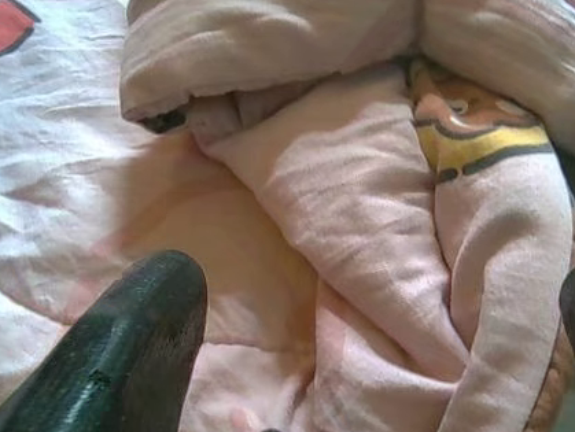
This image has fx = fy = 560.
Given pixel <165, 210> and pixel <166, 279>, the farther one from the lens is pixel <165, 210>.
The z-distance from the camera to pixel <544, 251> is 144 mm.
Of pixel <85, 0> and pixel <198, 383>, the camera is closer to pixel <198, 383>.
